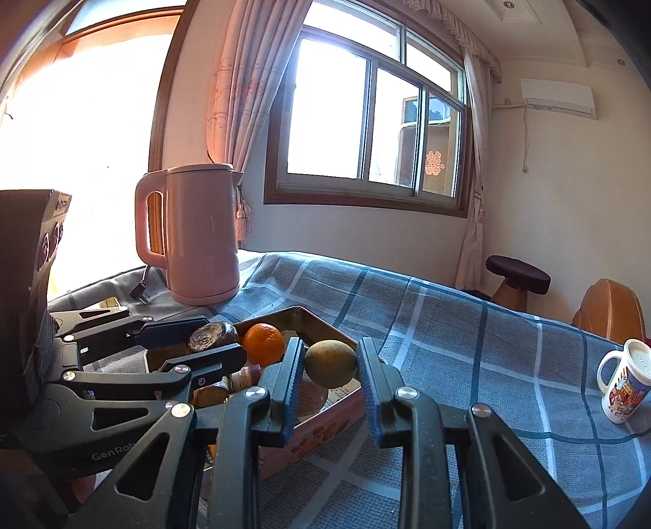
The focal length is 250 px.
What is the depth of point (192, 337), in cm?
14.6
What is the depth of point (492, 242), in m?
2.050
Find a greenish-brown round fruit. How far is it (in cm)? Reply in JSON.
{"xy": [330, 362], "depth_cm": 11.3}
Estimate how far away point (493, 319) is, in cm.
31.0
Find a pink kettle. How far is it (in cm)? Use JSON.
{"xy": [199, 263], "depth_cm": 36.8}
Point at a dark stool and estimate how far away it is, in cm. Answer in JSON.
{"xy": [523, 278], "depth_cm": 142.7}
